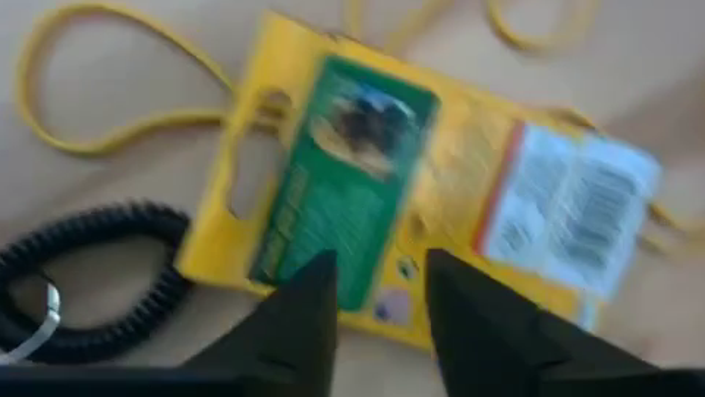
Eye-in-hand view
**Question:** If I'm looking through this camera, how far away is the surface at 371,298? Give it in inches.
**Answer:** Around 4.6 in

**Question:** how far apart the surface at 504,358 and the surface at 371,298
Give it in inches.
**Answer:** Around 2.0 in

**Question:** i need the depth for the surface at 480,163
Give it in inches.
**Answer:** Around 4.6 in

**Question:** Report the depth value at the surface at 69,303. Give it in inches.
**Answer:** Around 4.7 in

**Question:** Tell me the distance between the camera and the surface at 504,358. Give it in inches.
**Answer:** Around 2.7 in

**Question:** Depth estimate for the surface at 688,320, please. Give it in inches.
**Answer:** Around 5.8 in

